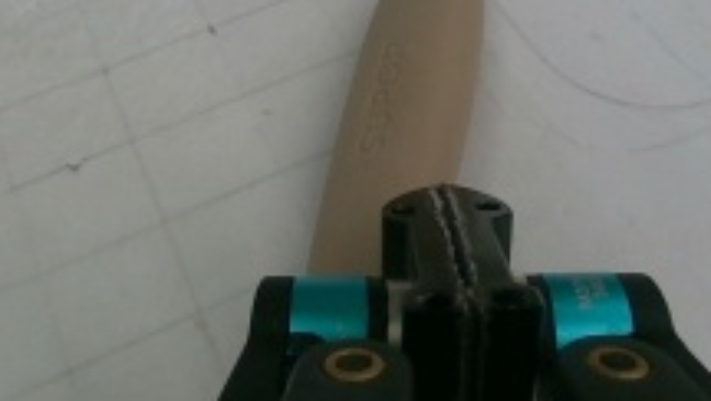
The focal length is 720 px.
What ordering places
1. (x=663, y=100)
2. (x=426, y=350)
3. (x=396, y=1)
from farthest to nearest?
(x=663, y=100) > (x=396, y=1) > (x=426, y=350)

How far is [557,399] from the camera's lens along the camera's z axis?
0.066 meters

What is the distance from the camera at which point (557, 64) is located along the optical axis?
14.6cm

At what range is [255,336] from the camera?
0.080 metres

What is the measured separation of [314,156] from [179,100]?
3.1 centimetres

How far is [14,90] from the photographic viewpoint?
148 millimetres

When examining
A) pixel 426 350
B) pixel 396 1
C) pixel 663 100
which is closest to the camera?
pixel 426 350

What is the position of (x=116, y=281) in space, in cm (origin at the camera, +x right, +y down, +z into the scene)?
(-4.2, 1.4, 12.7)

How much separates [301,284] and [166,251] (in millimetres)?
54

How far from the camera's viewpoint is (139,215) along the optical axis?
0.134 m

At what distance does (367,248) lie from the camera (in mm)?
102

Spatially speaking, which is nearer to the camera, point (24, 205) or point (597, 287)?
point (597, 287)

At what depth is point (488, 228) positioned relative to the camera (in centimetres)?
8.7

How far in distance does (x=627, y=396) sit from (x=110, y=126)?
114 mm

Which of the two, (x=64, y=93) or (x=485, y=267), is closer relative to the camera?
(x=485, y=267)

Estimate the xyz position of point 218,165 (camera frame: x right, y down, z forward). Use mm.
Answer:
(-26, -6, 138)

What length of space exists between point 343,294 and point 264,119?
0.068 metres

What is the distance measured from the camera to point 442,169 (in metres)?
0.106

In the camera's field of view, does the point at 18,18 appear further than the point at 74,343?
Yes

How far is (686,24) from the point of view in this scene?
0.491 ft

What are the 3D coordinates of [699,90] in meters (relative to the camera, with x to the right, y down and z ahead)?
(0.068, -0.022, 0.142)

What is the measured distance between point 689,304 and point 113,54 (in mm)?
122
